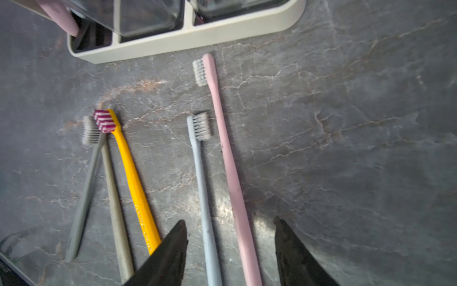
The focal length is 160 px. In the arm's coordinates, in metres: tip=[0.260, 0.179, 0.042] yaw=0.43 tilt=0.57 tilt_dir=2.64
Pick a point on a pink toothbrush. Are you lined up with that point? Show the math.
Pink toothbrush: at (231, 158)
Going straight down, the gripper lands at: (241, 213)
Gap right in the image: about -0.008 m
Gap up in the image: about 0.037 m
Image right, in the arm's axes = (cos(yaw), sin(yaw)) = (cos(0.43), sin(0.43)) = (0.909, 0.417)
Image up, in the arm's axes = (-sin(yaw), cos(yaw)) = (-0.417, 0.909)
Move = gap right * image right + gap up * image up = -0.008 * (0.909, 0.417) + 0.037 * (-0.417, 0.909) = (-0.023, 0.030) m
Goal = tip + move = (0.260, 0.179) + (-0.023, 0.030) = (0.237, 0.209) m
Length of the move = sqrt((-0.023)^2 + 0.030^2) = 0.038 m
Lined up (within 0.02 m)? 0.038 >= 0.02, so no
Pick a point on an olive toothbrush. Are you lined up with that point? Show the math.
Olive toothbrush: at (112, 188)
Going straight down, the gripper lands at: (241, 213)
Gap right in the image: about -0.145 m
Gap up in the image: about 0.000 m
Image right, in the arm's axes = (cos(yaw), sin(yaw)) = (cos(0.43), sin(0.43)) = (0.909, 0.417)
Image up, in the arm's axes = (-sin(yaw), cos(yaw)) = (-0.417, 0.909)
Move = gap right * image right + gap up * image up = -0.145 * (0.909, 0.417) + 0.000 * (-0.417, 0.909) = (-0.132, -0.060) m
Goal = tip + move = (0.260, 0.179) + (-0.132, -0.060) = (0.128, 0.119) m
Length of the move = sqrt((-0.132)^2 + (-0.060)^2) = 0.145 m
Lined up (within 0.02 m)? 0.145 >= 0.02, so no
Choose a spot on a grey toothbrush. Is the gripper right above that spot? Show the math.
Grey toothbrush: at (86, 183)
Going straight down, the gripper lands at: (241, 213)
Gap right in the image: about -0.184 m
Gap up in the image: about 0.002 m
Image right, in the arm's axes = (cos(yaw), sin(yaw)) = (cos(0.43), sin(0.43)) = (0.909, 0.417)
Image up, in the arm's axes = (-sin(yaw), cos(yaw)) = (-0.417, 0.909)
Move = gap right * image right + gap up * image up = -0.184 * (0.909, 0.417) + 0.002 * (-0.417, 0.909) = (-0.168, -0.075) m
Goal = tip + move = (0.260, 0.179) + (-0.168, -0.075) = (0.092, 0.104) m
Length of the move = sqrt((-0.168)^2 + (-0.075)^2) = 0.184 m
Lined up (within 0.02 m)? 0.184 >= 0.02, so no
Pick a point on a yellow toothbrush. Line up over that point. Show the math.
Yellow toothbrush: at (134, 178)
Going straight down, the gripper lands at: (241, 213)
Gap right in the image: about -0.111 m
Gap up in the image: about 0.013 m
Image right, in the arm's axes = (cos(yaw), sin(yaw)) = (cos(0.43), sin(0.43)) = (0.909, 0.417)
Image up, in the arm's axes = (-sin(yaw), cos(yaw)) = (-0.417, 0.909)
Move = gap right * image right + gap up * image up = -0.111 * (0.909, 0.417) + 0.013 * (-0.417, 0.909) = (-0.106, -0.034) m
Goal = tip + move = (0.260, 0.179) + (-0.106, -0.034) = (0.154, 0.145) m
Length of the move = sqrt((-0.106)^2 + (-0.034)^2) = 0.111 m
Lined up before moving (within 0.02 m)? 0.111 >= 0.02, so no
